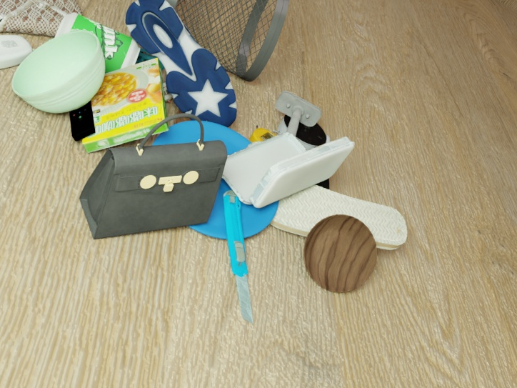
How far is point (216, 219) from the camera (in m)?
1.036
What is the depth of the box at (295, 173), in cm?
104.7
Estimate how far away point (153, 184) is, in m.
0.840
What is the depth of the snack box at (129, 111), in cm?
104.6
